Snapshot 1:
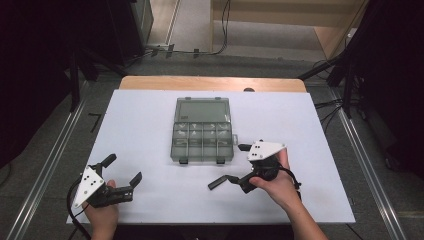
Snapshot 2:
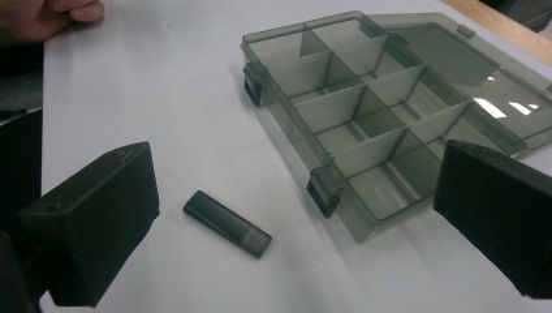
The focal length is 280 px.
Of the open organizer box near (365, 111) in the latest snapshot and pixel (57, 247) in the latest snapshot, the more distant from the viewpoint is the open organizer box near (365, 111) in the latest snapshot.
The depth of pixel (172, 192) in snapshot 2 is 8.0 inches.
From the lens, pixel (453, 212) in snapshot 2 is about 3.3 inches away.
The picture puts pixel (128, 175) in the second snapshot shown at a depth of 2.9 inches.
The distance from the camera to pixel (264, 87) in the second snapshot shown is 9.1 inches.
